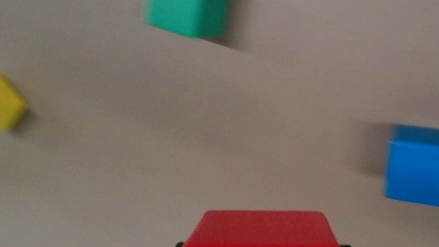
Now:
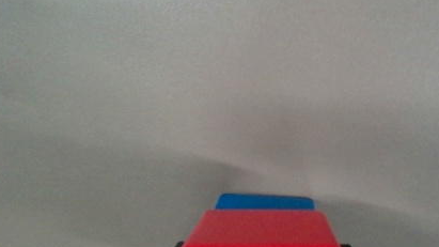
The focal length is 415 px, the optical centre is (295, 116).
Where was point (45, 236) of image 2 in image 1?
[293, 144]
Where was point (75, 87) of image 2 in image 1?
[317, 59]
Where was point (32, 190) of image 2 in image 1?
[289, 117]
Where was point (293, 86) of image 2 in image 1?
out of view
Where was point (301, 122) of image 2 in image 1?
out of view
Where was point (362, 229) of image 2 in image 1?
out of view
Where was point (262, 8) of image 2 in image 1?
[431, 12]
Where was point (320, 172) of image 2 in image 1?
out of view
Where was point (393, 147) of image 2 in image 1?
out of view
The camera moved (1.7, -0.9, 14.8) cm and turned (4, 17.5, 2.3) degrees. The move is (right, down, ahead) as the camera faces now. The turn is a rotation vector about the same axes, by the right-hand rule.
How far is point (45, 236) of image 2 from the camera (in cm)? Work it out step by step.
Match in image 1: (293, 144)
Lens distortion: small
Without the rotation = (293, 144) rotated by (-4, -17.5, -2.3) degrees = (163, 178)
Parallax in x = 163 - 45 = 118 px
Pixels from centre = 163 - 295 = -132 px
Depth = (focal length * move right - pixels from centre * move ahead) / parallax = (415 * 1.7 - (-132) * 14.8) / 118 = (705.5 - (-1953.6)) / 118 = 2659.1 / 118 = 22.5 cm
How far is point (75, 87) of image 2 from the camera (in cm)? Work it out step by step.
Match in image 1: (317, 59)
Lens distortion: small
Without the rotation = (317, 59) rotated by (-4, -17.5, -2.3) degrees = (186, 89)
Parallax in x = 186 - 75 = 111 px
Pixels from centre = 186 - 295 = -109 px
Depth = (focal length * move right - pixels from centre * move ahead) / parallax = (415 * 1.7 - (-109) * 14.8) / 111 = (705.5 - (-1613.2)) / 111 = 2318.7 / 111 = 20.9 cm
